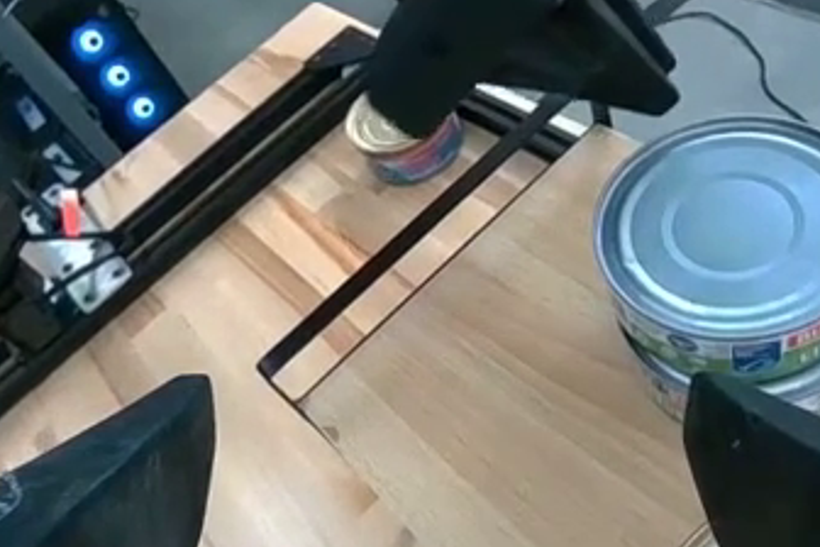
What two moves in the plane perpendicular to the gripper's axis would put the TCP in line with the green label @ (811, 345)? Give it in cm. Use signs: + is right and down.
(11.3, 4.4)
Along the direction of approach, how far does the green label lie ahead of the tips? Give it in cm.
11.8
